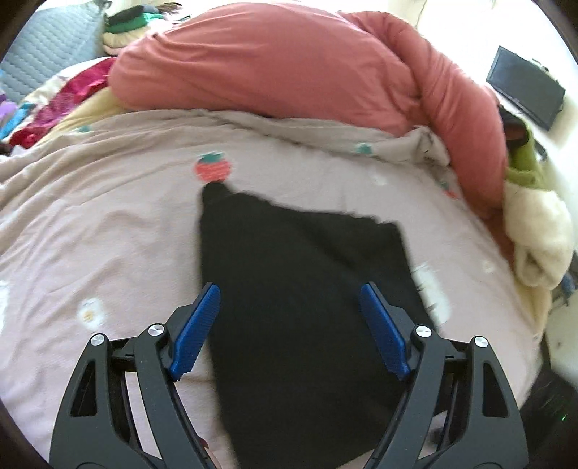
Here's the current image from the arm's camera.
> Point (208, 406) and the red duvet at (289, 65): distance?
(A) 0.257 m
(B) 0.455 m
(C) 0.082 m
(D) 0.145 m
(B)
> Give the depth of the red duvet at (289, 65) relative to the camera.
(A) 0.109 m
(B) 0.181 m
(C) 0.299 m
(C)
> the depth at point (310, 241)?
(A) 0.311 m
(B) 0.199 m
(B)
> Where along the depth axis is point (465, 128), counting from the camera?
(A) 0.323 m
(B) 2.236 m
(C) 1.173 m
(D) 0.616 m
(A)
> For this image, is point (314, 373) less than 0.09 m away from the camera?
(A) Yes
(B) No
(B)
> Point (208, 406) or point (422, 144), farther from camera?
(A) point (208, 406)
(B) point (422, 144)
(B)
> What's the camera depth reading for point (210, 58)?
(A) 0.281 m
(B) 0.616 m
(A)
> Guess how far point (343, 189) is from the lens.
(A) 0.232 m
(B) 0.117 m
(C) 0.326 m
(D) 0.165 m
(C)
